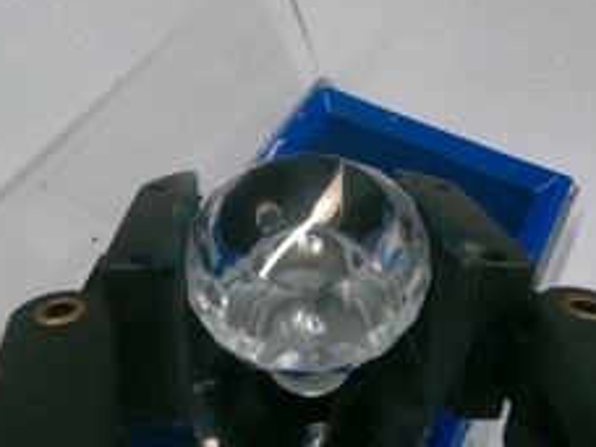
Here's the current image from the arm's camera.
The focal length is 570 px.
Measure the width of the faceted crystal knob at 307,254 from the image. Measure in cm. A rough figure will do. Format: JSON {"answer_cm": 4}
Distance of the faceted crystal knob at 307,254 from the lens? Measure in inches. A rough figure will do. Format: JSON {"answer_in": 3}
